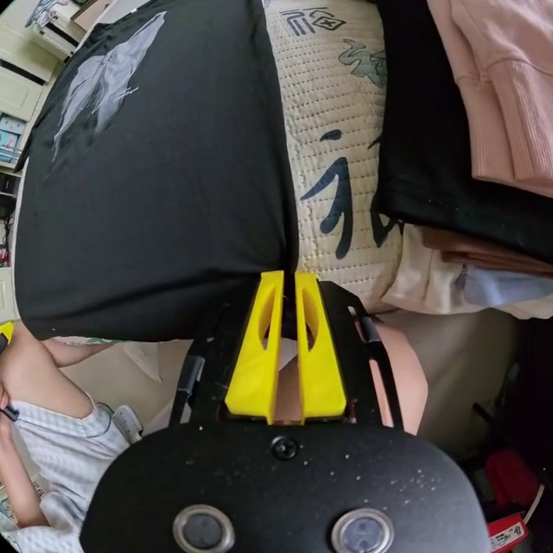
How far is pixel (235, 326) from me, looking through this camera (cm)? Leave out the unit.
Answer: 8.5
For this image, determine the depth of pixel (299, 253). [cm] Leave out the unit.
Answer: 17.2
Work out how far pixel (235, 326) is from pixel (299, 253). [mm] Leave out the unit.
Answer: 101
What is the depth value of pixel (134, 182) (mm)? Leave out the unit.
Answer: 168
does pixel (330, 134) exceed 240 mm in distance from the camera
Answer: no
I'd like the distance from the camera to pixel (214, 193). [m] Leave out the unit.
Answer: 0.159
